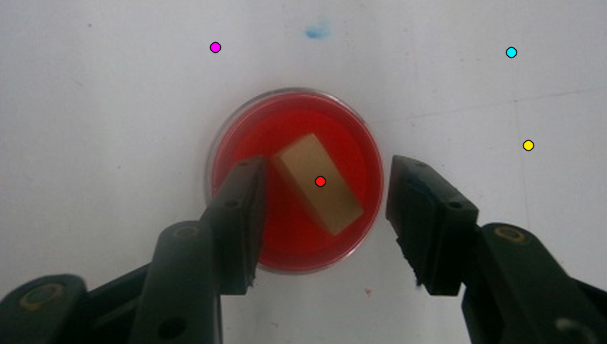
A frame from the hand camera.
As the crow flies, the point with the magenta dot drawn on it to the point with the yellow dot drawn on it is 18.8 centimetres.
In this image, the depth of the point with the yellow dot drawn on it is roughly 18.9 centimetres.
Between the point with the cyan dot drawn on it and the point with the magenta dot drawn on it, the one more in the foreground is the point with the magenta dot drawn on it.
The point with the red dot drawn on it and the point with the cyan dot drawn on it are 15.4 centimetres apart.
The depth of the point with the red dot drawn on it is 11.1 centimetres.
